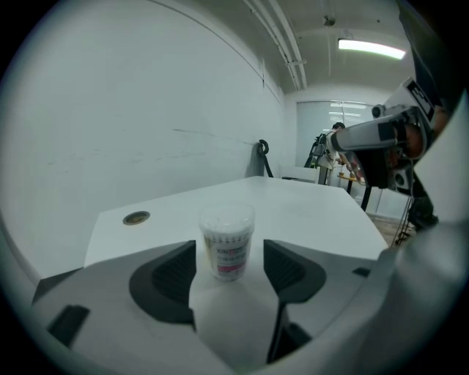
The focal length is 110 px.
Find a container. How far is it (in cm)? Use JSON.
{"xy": [228, 242], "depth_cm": 8.6}
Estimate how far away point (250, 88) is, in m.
1.044
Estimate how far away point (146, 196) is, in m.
0.488
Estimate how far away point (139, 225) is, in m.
0.180
